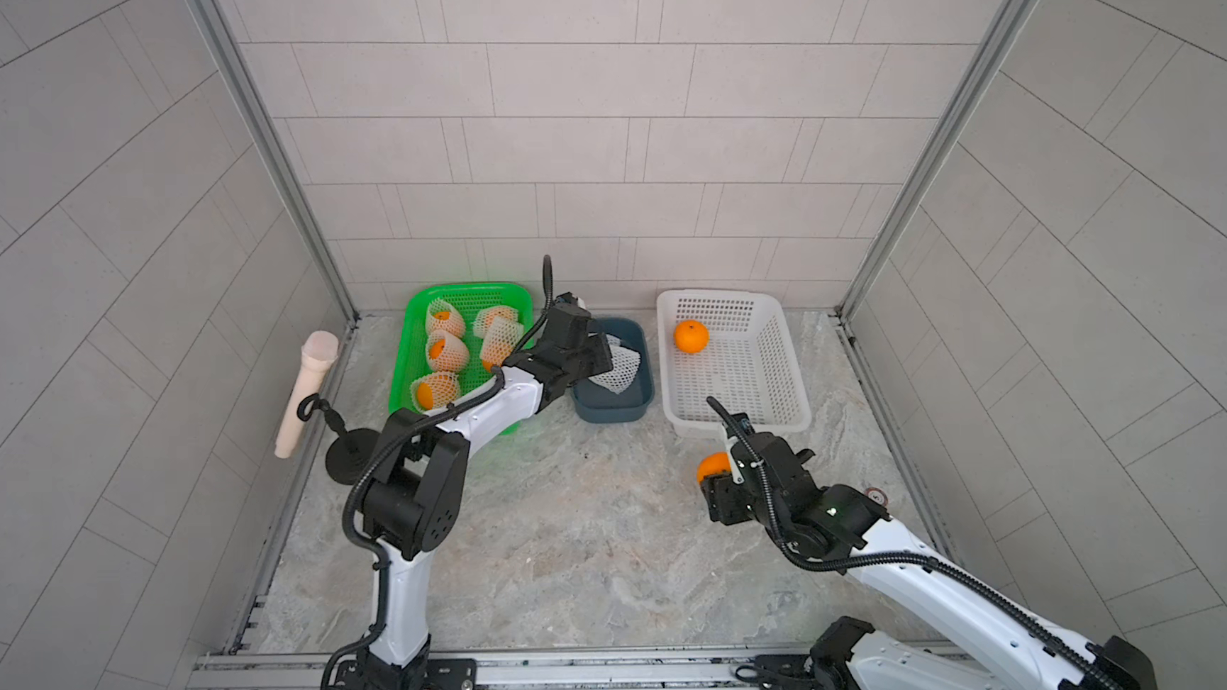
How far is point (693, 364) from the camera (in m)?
1.123
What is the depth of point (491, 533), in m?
0.889
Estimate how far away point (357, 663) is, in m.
0.642
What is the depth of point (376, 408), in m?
1.045
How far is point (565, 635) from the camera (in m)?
0.791
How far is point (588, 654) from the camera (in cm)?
77.3
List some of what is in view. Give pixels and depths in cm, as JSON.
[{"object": "orange front right", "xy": [691, 336], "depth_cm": 112.2}, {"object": "beige microphone", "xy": [319, 348], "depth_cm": 76.3}]
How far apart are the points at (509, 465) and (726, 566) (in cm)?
41.5
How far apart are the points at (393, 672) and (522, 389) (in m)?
0.364
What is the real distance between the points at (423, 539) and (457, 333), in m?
0.655
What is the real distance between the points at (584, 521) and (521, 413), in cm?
32.7
